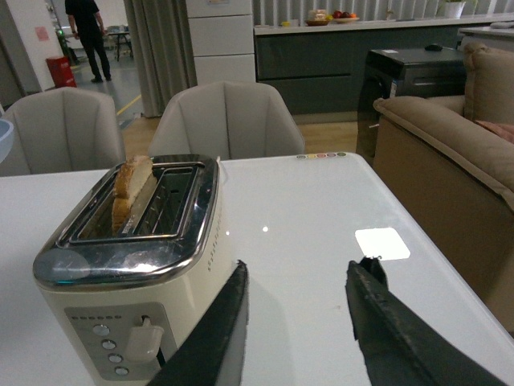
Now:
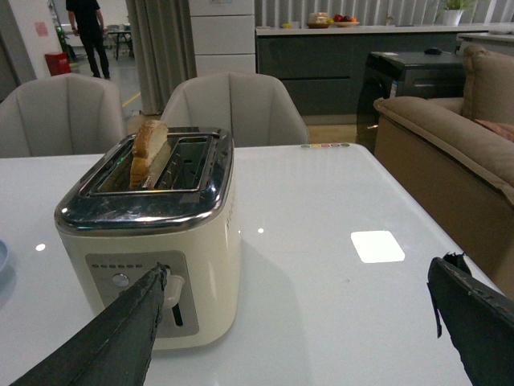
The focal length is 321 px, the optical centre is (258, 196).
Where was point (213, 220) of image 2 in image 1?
[192, 268]
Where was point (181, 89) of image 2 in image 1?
[175, 101]
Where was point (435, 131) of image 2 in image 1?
[435, 133]
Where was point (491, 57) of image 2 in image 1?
[493, 54]
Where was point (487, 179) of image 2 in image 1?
[487, 184]
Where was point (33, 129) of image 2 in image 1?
[31, 144]
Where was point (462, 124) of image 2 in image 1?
[462, 125]
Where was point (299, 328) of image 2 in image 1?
[288, 359]
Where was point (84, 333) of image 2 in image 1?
on the gripper
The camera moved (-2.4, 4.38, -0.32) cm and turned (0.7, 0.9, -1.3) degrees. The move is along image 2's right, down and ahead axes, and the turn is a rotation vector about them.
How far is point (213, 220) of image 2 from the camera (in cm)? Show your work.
In image 1: (192, 268)
Lens distortion: small
With the camera's turn undone = (192, 268) rotated by (-0.7, -0.9, 1.3) degrees = (185, 271)
Shift in y = 271 - 220 = 51 px
Pixels from centre = 271 - 196 = 75 px
Depth = (focal length * move down - pixels from centre * move ahead) / shift = (321 * 4.38 - 75 * (-0.32)) / 51 = (1405.98 - (-24)) / 51 = 1429.98 / 51 = 28.0 cm
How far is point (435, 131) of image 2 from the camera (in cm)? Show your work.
In image 1: (435, 133)
Lens distortion: small
With the camera's turn undone = (435, 133) rotated by (-0.7, -0.9, 1.3) degrees = (429, 142)
Shift in y = 142 - 131 = 11 px
Pixels from centre = 142 - 196 = -54 px
Depth = (focal length * move down - pixels from centre * move ahead) / shift = (321 * 4.38 - (-54) * (-0.32)) / 11 = (1405.98 - 17.28) / 11 = 1388.7 / 11 = 126.2 cm
